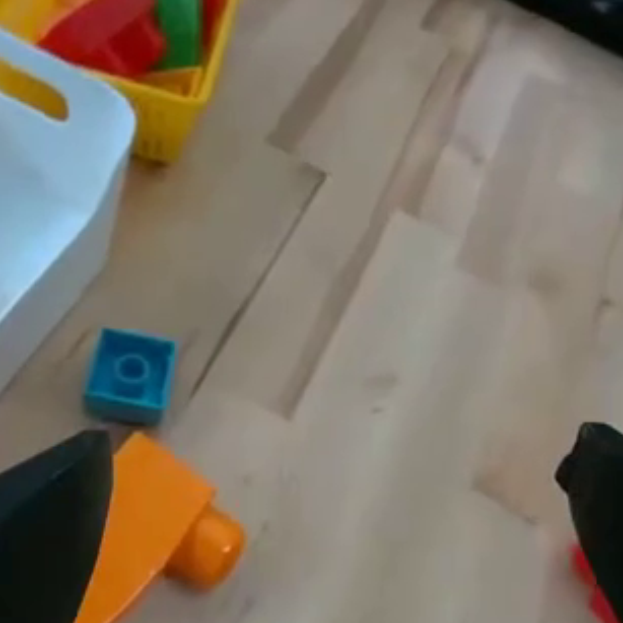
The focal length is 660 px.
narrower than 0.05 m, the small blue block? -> yes
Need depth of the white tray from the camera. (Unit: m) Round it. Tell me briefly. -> The camera is 0.31 m from the white tray.
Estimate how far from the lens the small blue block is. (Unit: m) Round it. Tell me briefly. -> The camera is 0.27 m from the small blue block.
